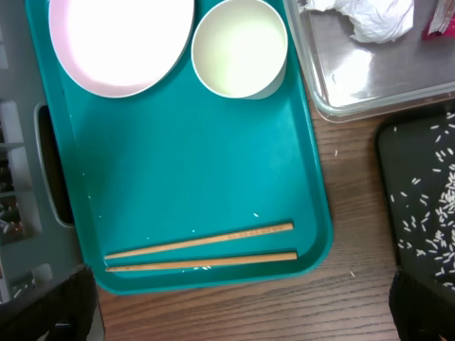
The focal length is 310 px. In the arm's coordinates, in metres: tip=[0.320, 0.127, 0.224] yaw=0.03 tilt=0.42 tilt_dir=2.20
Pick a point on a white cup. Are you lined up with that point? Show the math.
White cup: pixel (239, 42)
Going straight down, the gripper lands at: (298, 184)
Offset right in the image ≈ -0.042 m
Offset up in the image ≈ 0.121 m
Image right, in the arm's axes = (cos(yaw), sin(yaw)) = (cos(0.03), sin(0.03)) = (1.000, 0.030)
Image up, in the arm's axes = (-sin(yaw), cos(yaw)) = (-0.030, 1.000)
Move = offset right × image right + offset up × image up = -0.042 × (1.000, 0.030) + 0.121 × (-0.030, 1.000) = (-0.046, 0.120) m
Target = tip + move = (0.320, 0.127) + (-0.046, 0.120) = (0.274, 0.247) m
Distance to move = √((-0.046)² + 0.120²) = 0.129 m
Lined up (within 0.02 m)? 0.129 ≥ 0.02, so no
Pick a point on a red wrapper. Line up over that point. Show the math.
Red wrapper: pixel (454, 23)
Going straight down, the gripper lands at: (298, 184)
Offset right in the image ≈ 0.118 m
Offset up in the image ≈ 0.133 m
Image right, in the arm's axes = (cos(yaw), sin(yaw)) = (cos(0.03), sin(0.03)) = (1.000, 0.030)
Image up, in the arm's axes = (-sin(yaw), cos(yaw)) = (-0.030, 1.000)
Move = offset right × image right + offset up × image up = 0.118 × (1.000, 0.030) + 0.133 × (-0.030, 1.000) = (0.114, 0.137) m
Target = tip + move = (0.320, 0.127) + (0.114, 0.137) = (0.434, 0.264) m
Distance to move = √(0.114² + 0.137²) = 0.178 m
Lined up before moving (within 0.02 m)? 0.178 ≥ 0.02, so no
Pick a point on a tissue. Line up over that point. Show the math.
Tissue: pixel (380, 17)
Going straight down, the gripper lands at: (298, 184)
Offset right in the image ≈ 0.067 m
Offset up in the image ≈ 0.144 m
Image right, in the arm's axes = (cos(yaw), sin(yaw)) = (cos(0.03), sin(0.03)) = (1.000, 0.030)
Image up, in the arm's axes = (-sin(yaw), cos(yaw)) = (-0.030, 1.000)
Move = offset right × image right + offset up × image up = 0.067 × (1.000, 0.030) + 0.144 × (-0.030, 1.000) = (0.063, 0.146) m
Target = tip + move = (0.320, 0.127) + (0.063, 0.146) = (0.383, 0.273) m
Distance to move = √(0.063² + 0.146²) = 0.159 m
Lined up before moving (within 0.02 m)? 0.159 ≥ 0.02, so no
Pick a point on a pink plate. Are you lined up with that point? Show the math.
Pink plate: pixel (118, 38)
Going straight down, the gripper lands at: (298, 184)
Offset right in the image ≈ -0.207 m
Offset up in the image ≈ 0.163 m
Image right, in the arm's axes = (cos(yaw), sin(yaw)) = (cos(0.03), sin(0.03)) = (1.000, 0.030)
Image up, in the arm's axes = (-sin(yaw), cos(yaw)) = (-0.030, 1.000)
Move = offset right × image right + offset up × image up = -0.207 × (1.000, 0.030) + 0.163 × (-0.030, 1.000) = (-0.212, 0.157) m
Target = tip + move = (0.320, 0.127) + (-0.212, 0.157) = (0.108, 0.284) m
Distance to move = √((-0.212)² + 0.157²) = 0.264 m
Lined up (within 0.02 m)? 0.264 ≥ 0.02, so no
